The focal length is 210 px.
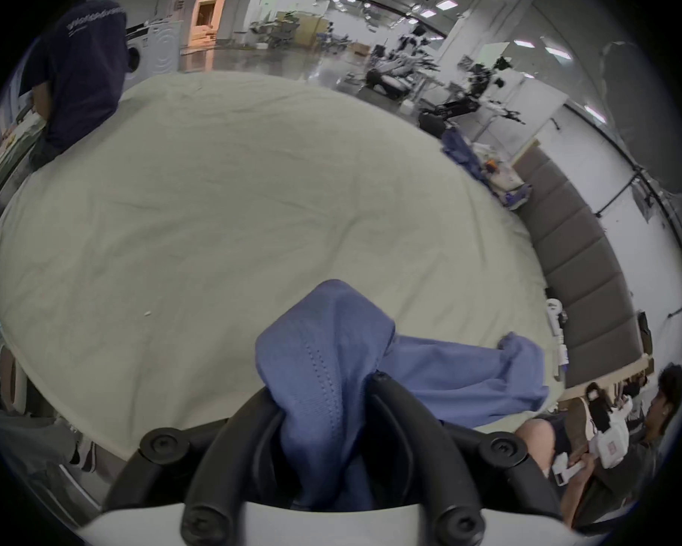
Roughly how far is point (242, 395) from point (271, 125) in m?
0.52

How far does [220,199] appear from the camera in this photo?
262 mm

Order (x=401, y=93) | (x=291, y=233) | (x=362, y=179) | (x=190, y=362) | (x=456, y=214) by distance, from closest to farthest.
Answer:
(x=190, y=362), (x=291, y=233), (x=362, y=179), (x=456, y=214), (x=401, y=93)

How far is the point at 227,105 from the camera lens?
1.316ft

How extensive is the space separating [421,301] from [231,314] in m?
0.26

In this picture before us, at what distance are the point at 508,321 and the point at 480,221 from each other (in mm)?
308

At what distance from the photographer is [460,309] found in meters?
0.33

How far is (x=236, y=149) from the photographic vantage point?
32.3 centimetres

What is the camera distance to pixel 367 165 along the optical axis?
43.7 centimetres

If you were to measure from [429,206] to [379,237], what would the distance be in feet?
0.67

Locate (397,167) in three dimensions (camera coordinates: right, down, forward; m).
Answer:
(0.145, -0.266, 0.486)

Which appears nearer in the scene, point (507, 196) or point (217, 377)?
point (217, 377)

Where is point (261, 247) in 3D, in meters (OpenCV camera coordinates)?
(-0.100, -0.032, 0.253)

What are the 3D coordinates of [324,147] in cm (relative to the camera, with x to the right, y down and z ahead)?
(-3.4, -27.6, 41.6)

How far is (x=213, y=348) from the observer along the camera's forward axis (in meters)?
0.18

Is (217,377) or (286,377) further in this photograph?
(217,377)

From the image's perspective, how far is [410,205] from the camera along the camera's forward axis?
1.368ft

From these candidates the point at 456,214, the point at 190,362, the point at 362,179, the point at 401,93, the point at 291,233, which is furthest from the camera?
the point at 401,93

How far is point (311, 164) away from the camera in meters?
0.37

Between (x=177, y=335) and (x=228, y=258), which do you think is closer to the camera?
(x=177, y=335)

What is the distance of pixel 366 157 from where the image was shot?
45.4cm

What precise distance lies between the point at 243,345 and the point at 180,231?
16.8cm

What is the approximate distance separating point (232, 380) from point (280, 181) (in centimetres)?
29.3
